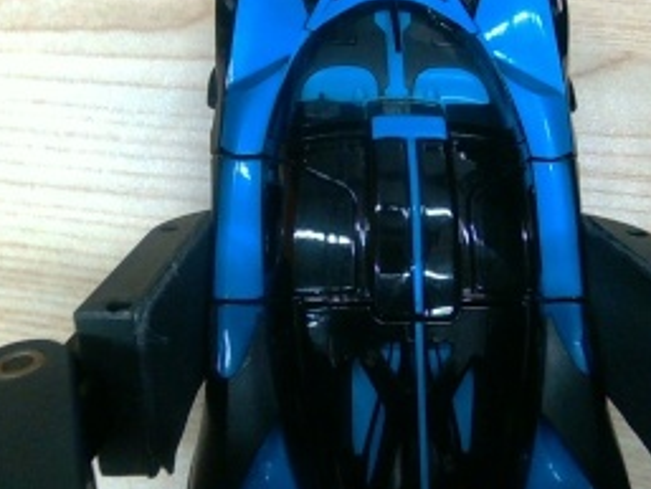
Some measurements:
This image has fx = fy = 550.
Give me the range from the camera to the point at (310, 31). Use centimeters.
Depth: 8.7 cm.
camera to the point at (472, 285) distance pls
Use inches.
It's roughly 3.1 in from the lens.
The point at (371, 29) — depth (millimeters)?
88 mm.
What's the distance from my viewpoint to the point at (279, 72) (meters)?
0.086 m, roughly.
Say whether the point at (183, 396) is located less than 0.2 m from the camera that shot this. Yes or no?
yes
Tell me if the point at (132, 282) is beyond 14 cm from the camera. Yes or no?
no
